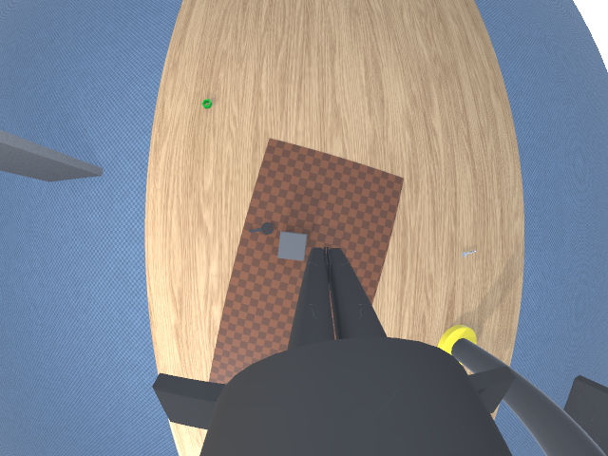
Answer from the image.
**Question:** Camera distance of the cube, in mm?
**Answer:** It's 414 mm away.

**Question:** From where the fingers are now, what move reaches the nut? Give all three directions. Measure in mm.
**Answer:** You'd move 195 mm to the left, 151 mm up and 352 mm forward.

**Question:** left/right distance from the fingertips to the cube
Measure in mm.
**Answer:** From here, 34 mm to the left.

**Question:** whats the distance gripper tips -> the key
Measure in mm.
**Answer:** The fingertips are 310 mm from the key.

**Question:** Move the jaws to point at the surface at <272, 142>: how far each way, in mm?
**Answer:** It needs 73 mm to the left and 68 mm up.

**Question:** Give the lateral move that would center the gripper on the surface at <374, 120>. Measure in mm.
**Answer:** Looks like 112 mm to the right.

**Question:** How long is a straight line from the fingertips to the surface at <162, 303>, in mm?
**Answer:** roughly 410 mm

